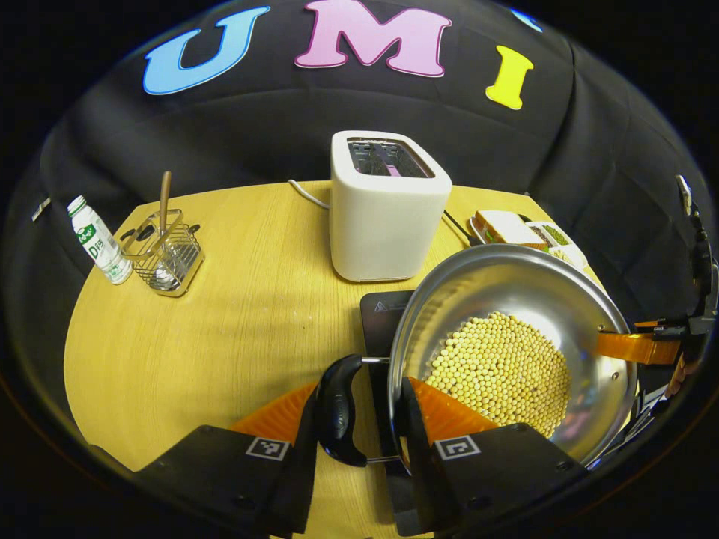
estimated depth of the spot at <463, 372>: 17.5 cm.
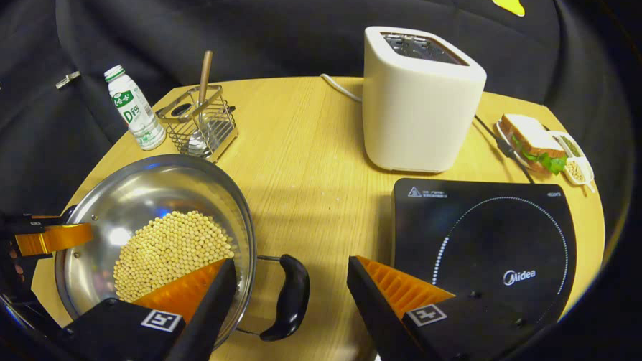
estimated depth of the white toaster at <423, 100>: 20.3 cm.
